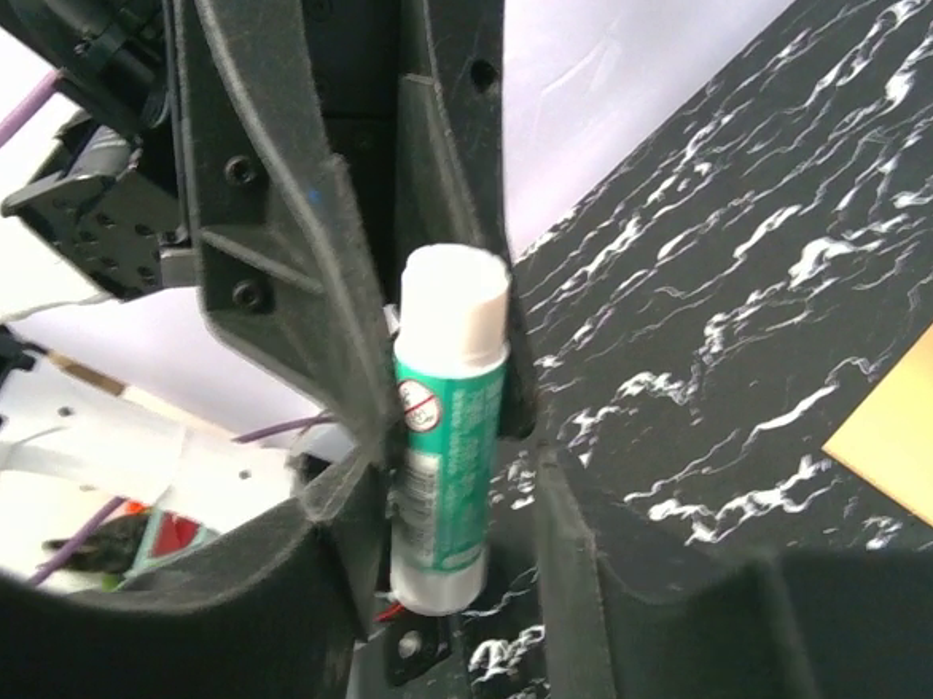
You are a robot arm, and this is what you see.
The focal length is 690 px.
What's the minimum gripper opening that fits around the small white cap at pixel x=452, y=282?
A: 33 mm B: 17 mm
Answer: B
depth of the small white cap at pixel x=452, y=282
A: 110 mm B: 210 mm
Answer: A
